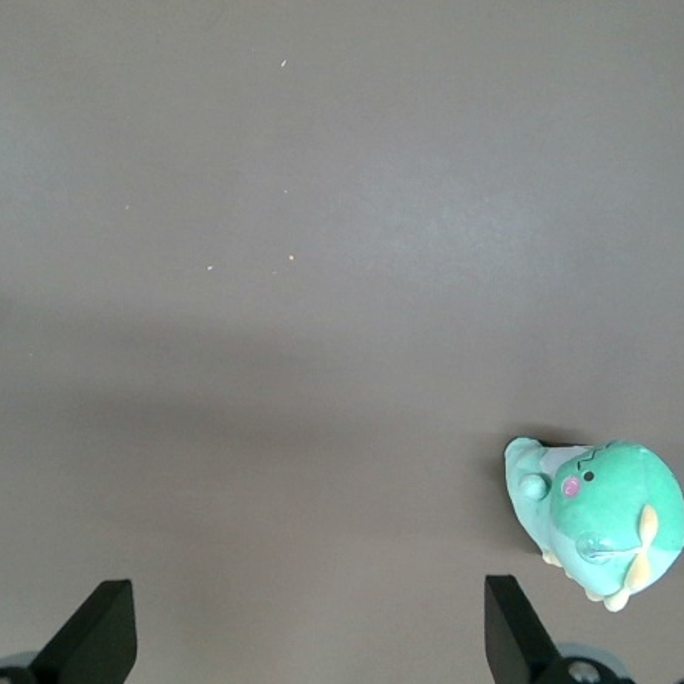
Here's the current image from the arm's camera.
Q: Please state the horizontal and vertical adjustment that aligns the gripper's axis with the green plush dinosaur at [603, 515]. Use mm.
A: right 208 mm, down 84 mm
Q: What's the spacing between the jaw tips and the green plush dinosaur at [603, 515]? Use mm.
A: 360 mm
